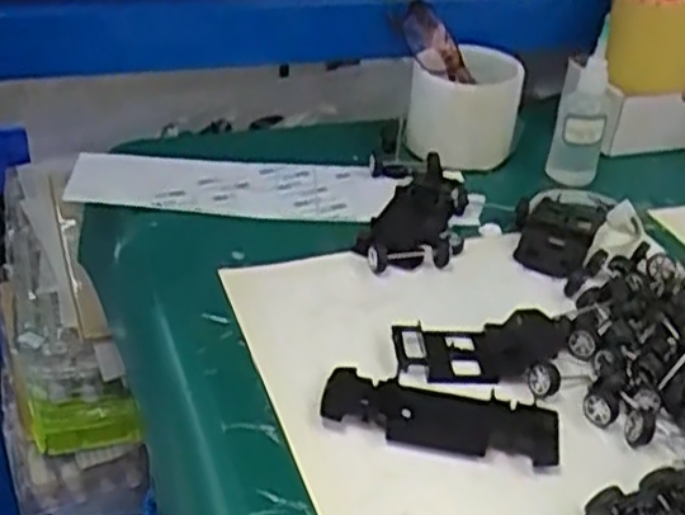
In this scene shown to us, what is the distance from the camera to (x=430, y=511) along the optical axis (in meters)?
0.421

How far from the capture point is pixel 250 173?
686mm

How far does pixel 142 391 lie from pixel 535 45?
483 millimetres

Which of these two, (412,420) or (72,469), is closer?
(412,420)

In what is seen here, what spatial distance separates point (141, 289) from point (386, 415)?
0.295 metres

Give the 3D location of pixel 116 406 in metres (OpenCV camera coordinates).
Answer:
(-0.225, 0.148, 0.876)

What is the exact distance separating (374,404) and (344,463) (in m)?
0.044

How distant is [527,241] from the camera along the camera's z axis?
61.8 centimetres

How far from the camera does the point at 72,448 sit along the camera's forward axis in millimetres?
900

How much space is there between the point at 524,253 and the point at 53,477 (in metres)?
0.573

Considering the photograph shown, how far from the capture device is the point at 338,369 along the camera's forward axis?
48.9 centimetres

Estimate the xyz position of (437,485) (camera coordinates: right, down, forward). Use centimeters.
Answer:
(4.7, 11.4, 43.5)

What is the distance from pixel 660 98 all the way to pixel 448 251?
28.4 centimetres

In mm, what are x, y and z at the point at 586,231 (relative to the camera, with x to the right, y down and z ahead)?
(172, -18, 623)

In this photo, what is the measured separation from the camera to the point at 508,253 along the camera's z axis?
615 millimetres

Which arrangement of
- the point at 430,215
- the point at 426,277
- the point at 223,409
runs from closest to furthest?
the point at 223,409, the point at 426,277, the point at 430,215

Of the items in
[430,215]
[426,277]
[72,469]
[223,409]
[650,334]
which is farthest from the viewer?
[72,469]

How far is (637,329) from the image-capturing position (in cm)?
53.1

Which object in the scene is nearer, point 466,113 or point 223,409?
point 223,409

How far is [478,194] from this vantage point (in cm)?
67.4

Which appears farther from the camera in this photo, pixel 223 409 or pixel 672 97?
pixel 672 97

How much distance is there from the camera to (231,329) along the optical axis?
1.717 ft

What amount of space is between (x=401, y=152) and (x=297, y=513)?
0.375 meters
